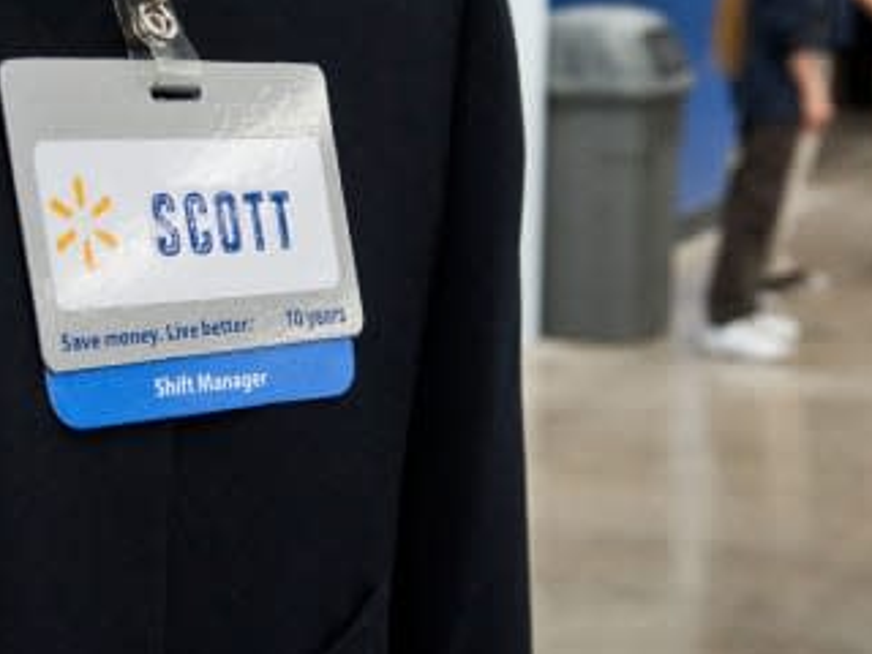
* **sensor-to-badge holder @ 175,211 distance:** 61.7cm
* **distance from camera to the blue label on badge:** 61.8cm
* **camera range to point 295,322:** 62.8cm
* **point 249,306 depth (from camera):** 62.3cm
